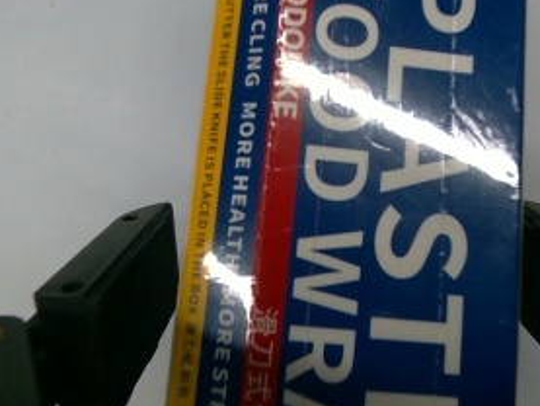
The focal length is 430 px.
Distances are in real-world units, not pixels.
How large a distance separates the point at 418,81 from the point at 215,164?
0.036 metres

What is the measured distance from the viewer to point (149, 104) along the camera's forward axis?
0.430ft

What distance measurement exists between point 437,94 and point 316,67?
0.79 inches

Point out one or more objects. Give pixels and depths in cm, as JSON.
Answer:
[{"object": "box", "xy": [398, 157], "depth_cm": 6.6}]

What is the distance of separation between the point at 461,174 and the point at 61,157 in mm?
114

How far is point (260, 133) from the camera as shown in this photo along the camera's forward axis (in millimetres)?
68

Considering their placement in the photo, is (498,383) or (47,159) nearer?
(498,383)

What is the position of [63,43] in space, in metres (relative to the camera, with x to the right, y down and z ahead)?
(-0.064, -0.049, 0.135)

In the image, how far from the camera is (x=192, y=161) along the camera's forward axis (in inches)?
5.06

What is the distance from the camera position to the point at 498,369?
0.061 meters

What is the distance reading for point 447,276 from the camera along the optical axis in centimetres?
6.3

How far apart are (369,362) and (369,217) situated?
22 mm

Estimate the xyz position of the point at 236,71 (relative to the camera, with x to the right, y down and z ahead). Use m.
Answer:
(-0.005, -0.022, 0.070)

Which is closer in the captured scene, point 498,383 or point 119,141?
point 498,383

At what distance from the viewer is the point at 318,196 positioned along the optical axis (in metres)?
0.066

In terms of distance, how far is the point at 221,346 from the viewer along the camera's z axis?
0.065 metres

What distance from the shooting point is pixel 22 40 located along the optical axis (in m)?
0.136
